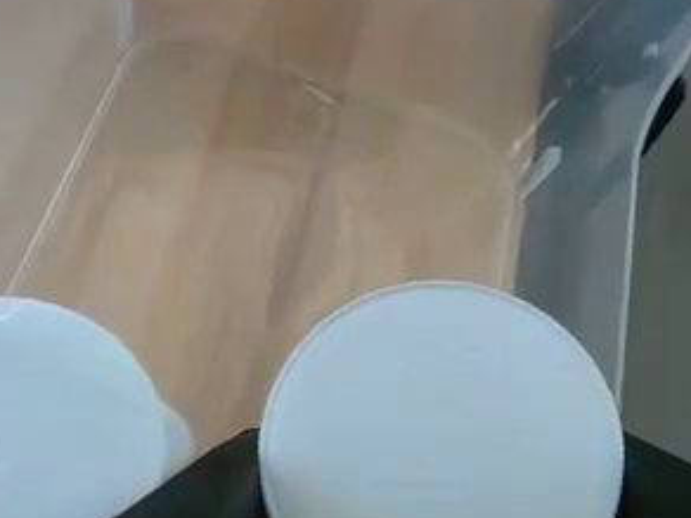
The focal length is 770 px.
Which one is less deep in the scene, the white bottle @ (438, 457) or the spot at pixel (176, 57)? white bottle @ (438, 457)
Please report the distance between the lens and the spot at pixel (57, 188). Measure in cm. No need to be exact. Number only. 20
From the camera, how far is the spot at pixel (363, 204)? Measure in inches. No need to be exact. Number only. 9
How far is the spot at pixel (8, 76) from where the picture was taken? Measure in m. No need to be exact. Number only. 0.21
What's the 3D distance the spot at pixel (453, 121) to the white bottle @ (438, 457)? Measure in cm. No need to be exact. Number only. 17
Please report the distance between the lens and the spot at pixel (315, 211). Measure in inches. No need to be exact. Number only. 8
